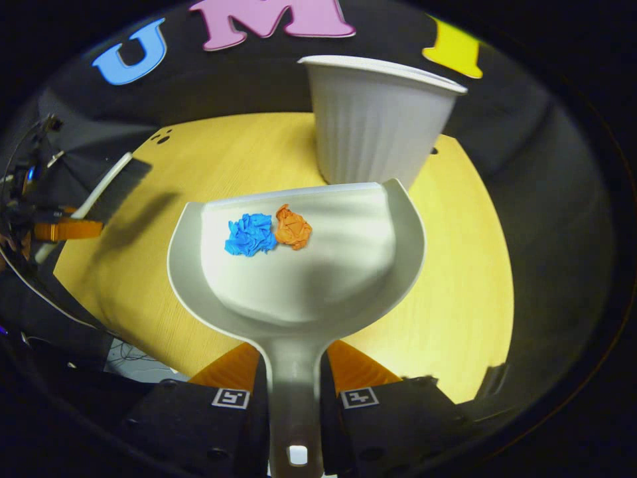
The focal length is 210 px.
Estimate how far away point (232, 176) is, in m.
0.30
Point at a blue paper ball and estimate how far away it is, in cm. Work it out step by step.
Location: (250, 234)
Edge pixels: (229, 235), (275, 235)
Span in pixels = 275 − 229 = 46 px
Physical span ≈ 4.1 cm
Distance from the camera = focal length × physical span / span in pixels = 210 × 4.1 / 46 = 18.7 cm
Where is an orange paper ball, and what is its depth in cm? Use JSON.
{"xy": [292, 226], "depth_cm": 17.4}
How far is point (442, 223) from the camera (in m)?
0.22
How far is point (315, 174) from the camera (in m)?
0.28
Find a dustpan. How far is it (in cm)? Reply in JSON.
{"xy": [298, 292], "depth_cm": 15.5}
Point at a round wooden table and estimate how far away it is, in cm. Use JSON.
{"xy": [464, 265], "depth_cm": 18.5}
